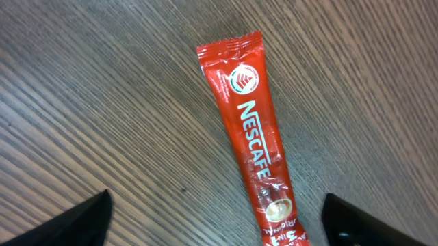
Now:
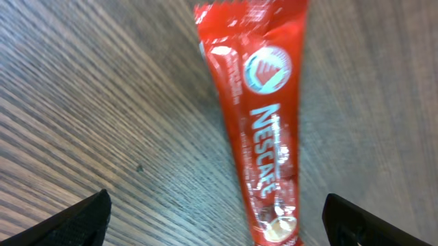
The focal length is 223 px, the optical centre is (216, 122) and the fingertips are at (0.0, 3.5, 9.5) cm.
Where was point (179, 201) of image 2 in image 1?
[214, 220]
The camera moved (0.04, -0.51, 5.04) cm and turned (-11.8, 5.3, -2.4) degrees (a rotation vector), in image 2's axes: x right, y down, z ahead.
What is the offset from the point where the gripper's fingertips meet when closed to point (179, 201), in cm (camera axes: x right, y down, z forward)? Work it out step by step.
In image 1: (214, 220)
Lens distortion: small
Without the rotation = (214, 220) rotated by (11.8, -5.3, 2.4) degrees = (191, 169)
Parallax in y = 169 - 201 = -32 px
Pixels from centre = 169 - 122 = 47 px
Depth = (focal length * move down - pixels from centre * move ahead) / parallax = (223 * (-0.51) - 47 * 5.04) / (-32) = (-113.73 - 236.88) / (-32) = -350.61 / (-32) = 11.0 cm
Right of the camera = (x - centre x) * depth / focal length = (179 - 216) * 11.0 / 223 = -1.8 cm
Down from the camera = (y - centre y) * depth / focal length = (201 - 122) * 11.0 / 223 = 3.9 cm
From the fingertips = (right, down, depth) - fingertips = (-1.8, 3.9, 11.0) - (0.0, 3.5, 9.5) = (-1.8, 0.4, 1.5) cm
Between the fingers? maybe
